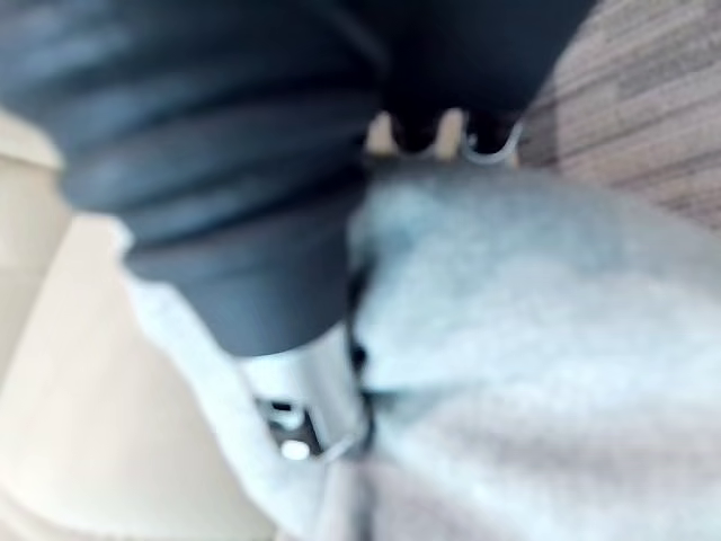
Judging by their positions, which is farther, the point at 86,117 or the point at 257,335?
the point at 257,335

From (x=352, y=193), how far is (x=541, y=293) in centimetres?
4.7

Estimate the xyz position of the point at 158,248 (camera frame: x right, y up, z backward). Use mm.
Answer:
(-33, 6, -59)

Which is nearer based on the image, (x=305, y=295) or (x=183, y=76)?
(x=183, y=76)

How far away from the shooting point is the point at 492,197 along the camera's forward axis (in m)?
0.080

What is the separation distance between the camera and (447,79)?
0.071 metres

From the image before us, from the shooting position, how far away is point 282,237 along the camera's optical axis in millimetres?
61

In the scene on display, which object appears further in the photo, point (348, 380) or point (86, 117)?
point (348, 380)

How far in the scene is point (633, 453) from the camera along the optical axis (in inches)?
2.67

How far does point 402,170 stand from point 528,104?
0.105ft

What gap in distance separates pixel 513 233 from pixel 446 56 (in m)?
0.039

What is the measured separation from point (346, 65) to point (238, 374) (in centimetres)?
7.7

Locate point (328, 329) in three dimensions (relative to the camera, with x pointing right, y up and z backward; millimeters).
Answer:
(-5, -10, -76)

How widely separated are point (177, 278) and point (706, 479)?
0.332ft

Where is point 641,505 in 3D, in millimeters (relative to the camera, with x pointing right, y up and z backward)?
(55, -42, -63)

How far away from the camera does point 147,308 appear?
0.300 feet

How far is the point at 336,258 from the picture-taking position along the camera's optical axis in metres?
0.069

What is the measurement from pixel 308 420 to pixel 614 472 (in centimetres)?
6.6

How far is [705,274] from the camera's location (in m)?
0.071

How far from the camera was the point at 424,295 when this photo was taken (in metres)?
0.082

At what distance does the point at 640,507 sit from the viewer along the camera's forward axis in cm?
6.3
